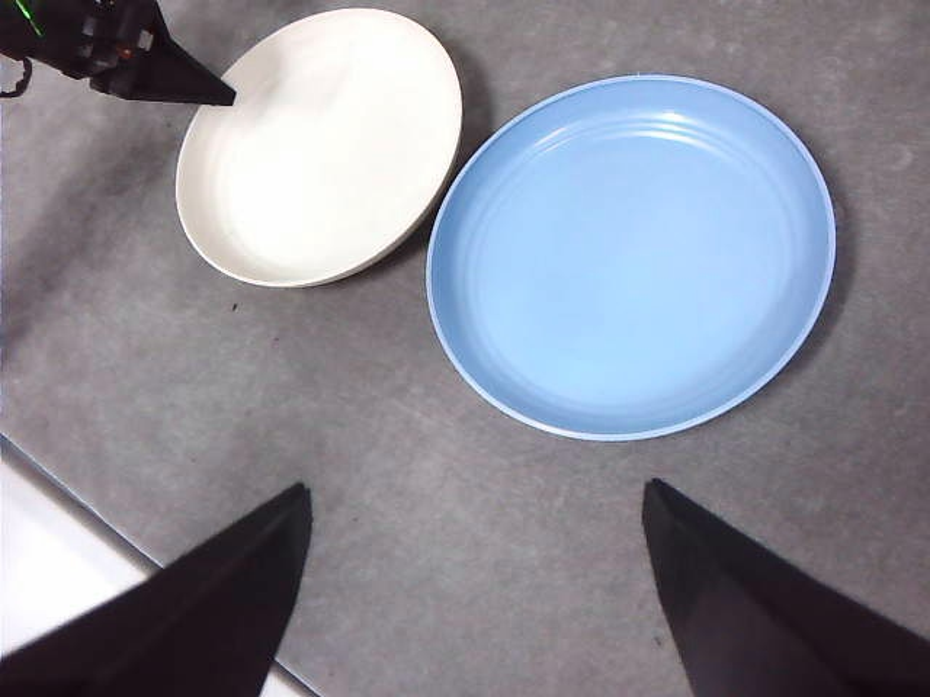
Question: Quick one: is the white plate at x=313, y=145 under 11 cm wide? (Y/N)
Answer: N

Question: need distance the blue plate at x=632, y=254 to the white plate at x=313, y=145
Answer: 23.1 cm

